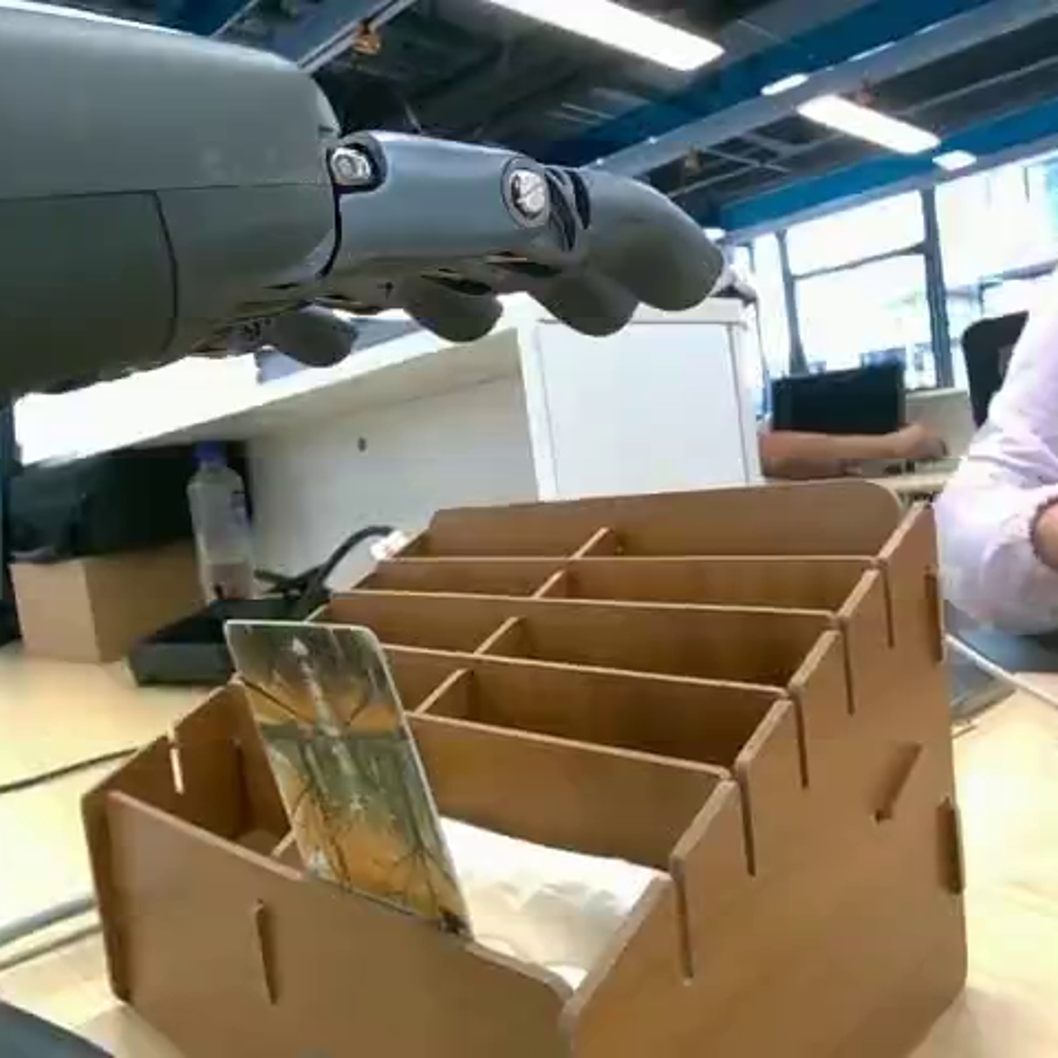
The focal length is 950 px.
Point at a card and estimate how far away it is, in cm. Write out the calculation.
Pixel: (351, 772)
Endpoints: (294, 620), (389, 905)
Size in the image = √((389 − 294)² + (905 − 620)²) = 300 px
Real size ≈ 5.9 cm
Depth = focal length × real size / size in the image = 950 × 5.9 / 300 = 18.7 cm
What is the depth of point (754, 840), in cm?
17.3
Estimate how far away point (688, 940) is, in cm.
15.9
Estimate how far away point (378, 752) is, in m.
0.169
